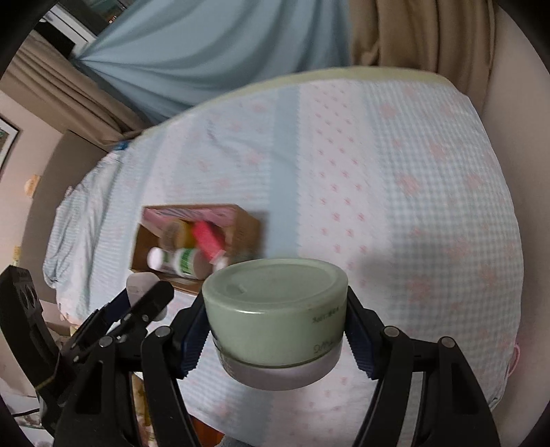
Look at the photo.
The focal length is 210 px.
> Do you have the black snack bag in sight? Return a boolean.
false
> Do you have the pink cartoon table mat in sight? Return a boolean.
false
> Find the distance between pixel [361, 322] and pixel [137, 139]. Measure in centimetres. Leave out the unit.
119.3
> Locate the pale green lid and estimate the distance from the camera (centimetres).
[275, 303], 7.7 cm
